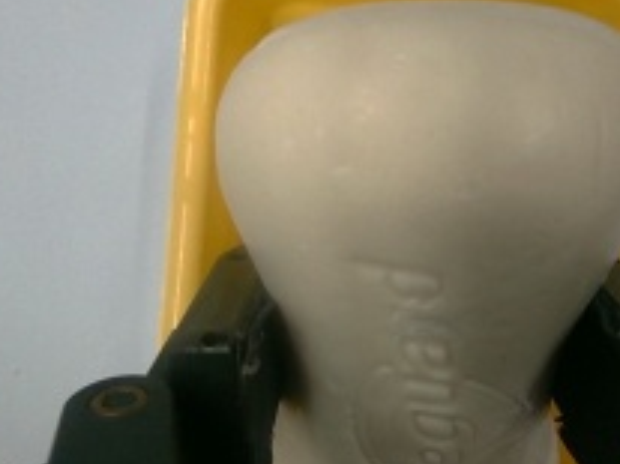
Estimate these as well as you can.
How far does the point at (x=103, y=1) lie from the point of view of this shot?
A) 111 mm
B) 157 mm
B
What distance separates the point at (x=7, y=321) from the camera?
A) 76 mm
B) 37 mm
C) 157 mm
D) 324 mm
C
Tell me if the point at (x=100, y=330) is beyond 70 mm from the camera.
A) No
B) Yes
B
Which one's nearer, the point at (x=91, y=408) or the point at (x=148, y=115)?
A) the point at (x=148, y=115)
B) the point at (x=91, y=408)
B
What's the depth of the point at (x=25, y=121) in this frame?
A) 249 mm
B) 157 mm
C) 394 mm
B
